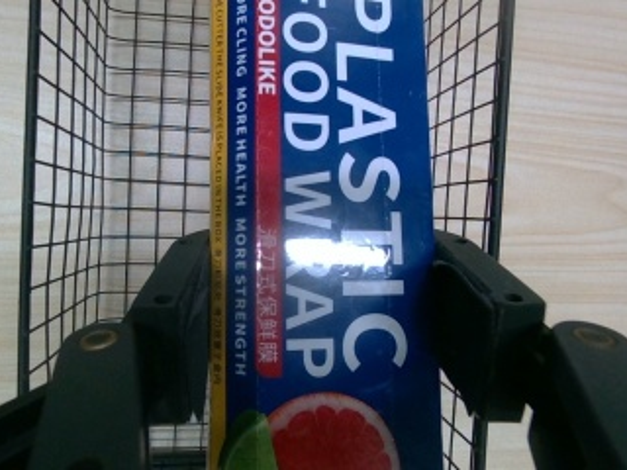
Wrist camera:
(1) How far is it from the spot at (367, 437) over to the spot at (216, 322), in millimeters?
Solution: 37
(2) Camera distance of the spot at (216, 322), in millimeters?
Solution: 83
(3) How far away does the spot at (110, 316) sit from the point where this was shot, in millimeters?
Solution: 195
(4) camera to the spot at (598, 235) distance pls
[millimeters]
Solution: 250
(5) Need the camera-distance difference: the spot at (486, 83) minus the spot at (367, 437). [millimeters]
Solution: 147
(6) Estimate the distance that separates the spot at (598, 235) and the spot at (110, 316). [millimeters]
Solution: 264
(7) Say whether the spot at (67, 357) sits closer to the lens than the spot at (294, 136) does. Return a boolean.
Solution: true
